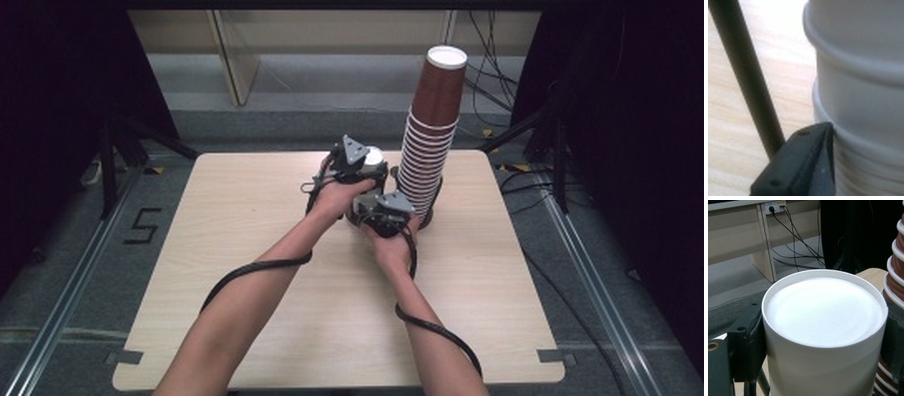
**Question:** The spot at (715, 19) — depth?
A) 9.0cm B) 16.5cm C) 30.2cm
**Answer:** A

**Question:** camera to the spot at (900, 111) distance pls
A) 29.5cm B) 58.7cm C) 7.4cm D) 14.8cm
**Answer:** C

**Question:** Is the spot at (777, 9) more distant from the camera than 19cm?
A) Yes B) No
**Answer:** A

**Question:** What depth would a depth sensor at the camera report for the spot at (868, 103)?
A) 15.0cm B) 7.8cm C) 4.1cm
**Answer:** B

